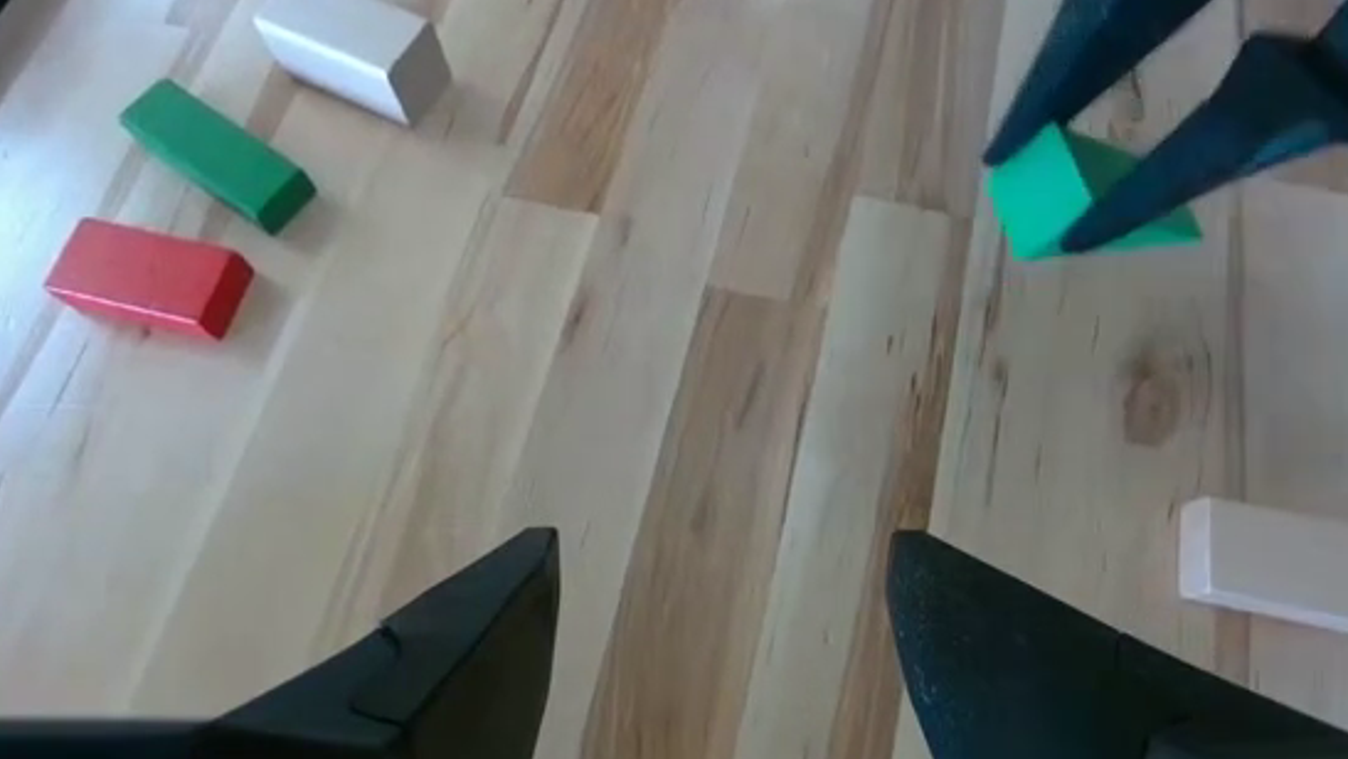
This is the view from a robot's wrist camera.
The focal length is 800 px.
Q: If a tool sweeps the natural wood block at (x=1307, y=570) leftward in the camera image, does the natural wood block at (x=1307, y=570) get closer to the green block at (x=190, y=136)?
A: yes
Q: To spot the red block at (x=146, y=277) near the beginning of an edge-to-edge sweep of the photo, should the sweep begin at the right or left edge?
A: left
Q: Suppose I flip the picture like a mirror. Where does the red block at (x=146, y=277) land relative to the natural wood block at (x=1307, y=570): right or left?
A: right
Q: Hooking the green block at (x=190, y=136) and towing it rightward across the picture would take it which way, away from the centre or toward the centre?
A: toward the centre
